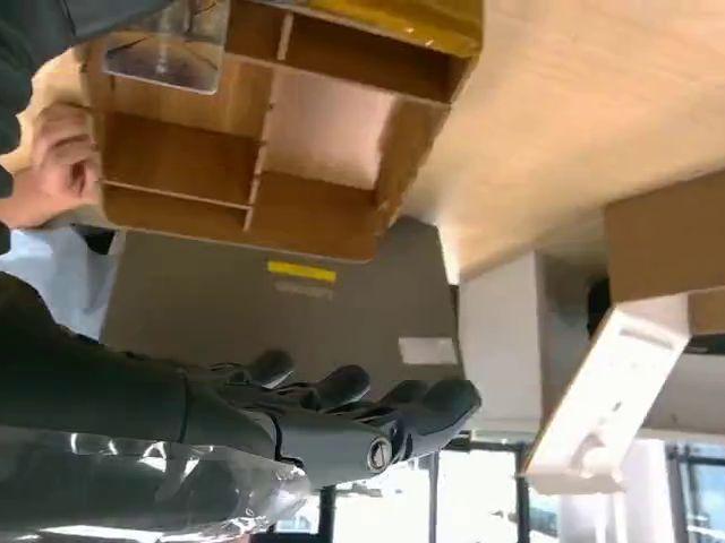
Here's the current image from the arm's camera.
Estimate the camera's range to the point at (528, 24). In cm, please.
About 30.4 cm.
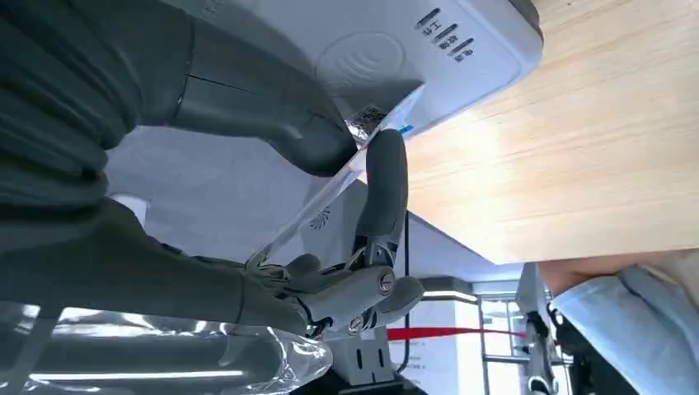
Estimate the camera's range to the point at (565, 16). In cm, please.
About 12.4 cm.
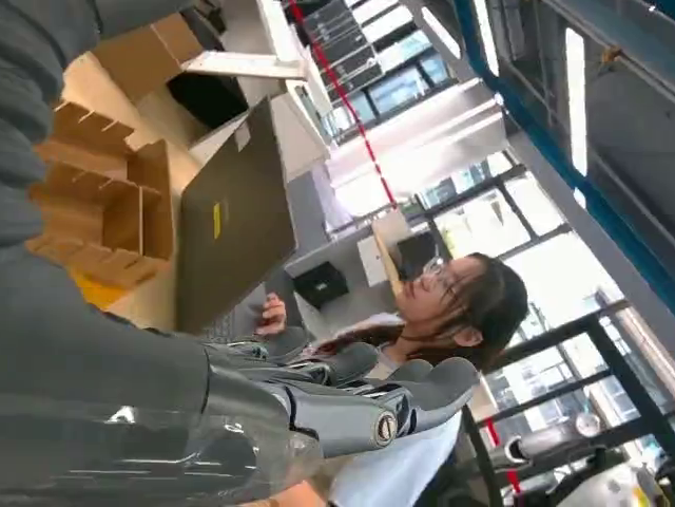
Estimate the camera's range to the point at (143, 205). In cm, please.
About 51.0 cm.
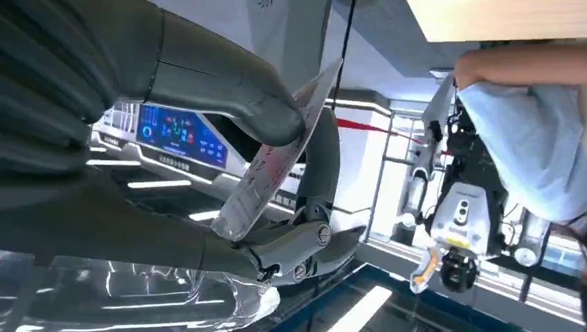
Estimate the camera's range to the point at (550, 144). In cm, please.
About 52.3 cm.
